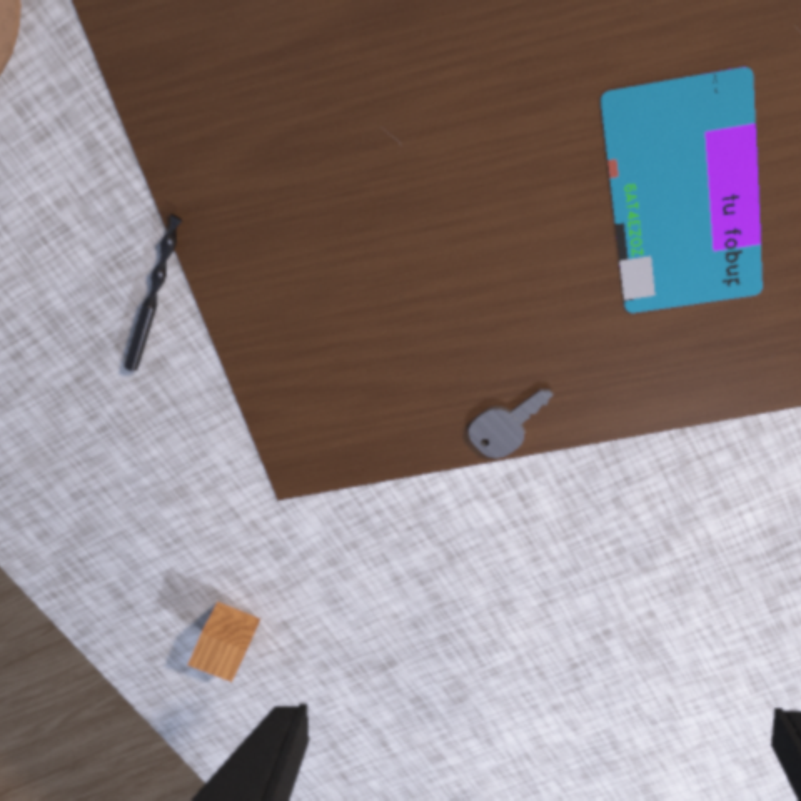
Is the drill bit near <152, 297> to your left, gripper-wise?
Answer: Yep
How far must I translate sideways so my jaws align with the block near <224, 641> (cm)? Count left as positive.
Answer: 13.7
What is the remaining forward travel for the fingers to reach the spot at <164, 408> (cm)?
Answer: 22.9
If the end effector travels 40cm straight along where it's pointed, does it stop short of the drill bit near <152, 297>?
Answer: Nope
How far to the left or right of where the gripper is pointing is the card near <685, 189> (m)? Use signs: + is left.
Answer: -0.063
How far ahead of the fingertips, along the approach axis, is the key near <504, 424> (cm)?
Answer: 21.7
